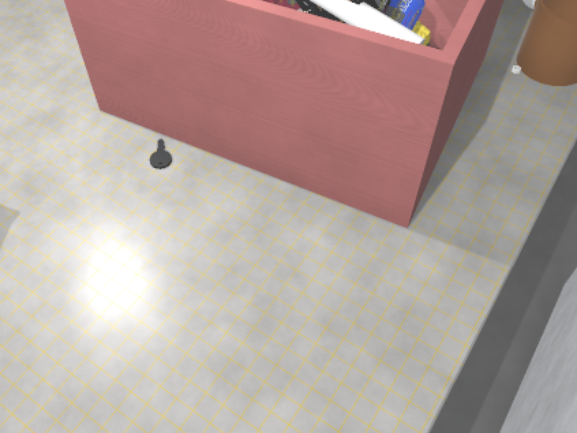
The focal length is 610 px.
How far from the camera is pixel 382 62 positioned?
0.497 meters

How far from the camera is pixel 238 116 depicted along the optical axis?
633 mm

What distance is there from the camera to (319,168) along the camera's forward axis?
25.13 inches

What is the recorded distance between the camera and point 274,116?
1.992 feet

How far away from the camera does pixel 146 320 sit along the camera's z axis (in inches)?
23.08

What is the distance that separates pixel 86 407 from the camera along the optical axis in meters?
0.537

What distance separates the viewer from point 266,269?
2.036 ft

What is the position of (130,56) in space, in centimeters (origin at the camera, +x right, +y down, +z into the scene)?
(-17.0, -17.1, 63.7)

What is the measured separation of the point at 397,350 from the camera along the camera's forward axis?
1.885 ft

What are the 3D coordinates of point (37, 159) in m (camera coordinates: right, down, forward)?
(-0.298, -0.068, 0.702)

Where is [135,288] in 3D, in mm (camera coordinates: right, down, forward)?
(-153, 72, 605)

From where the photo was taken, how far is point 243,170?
2.281 ft
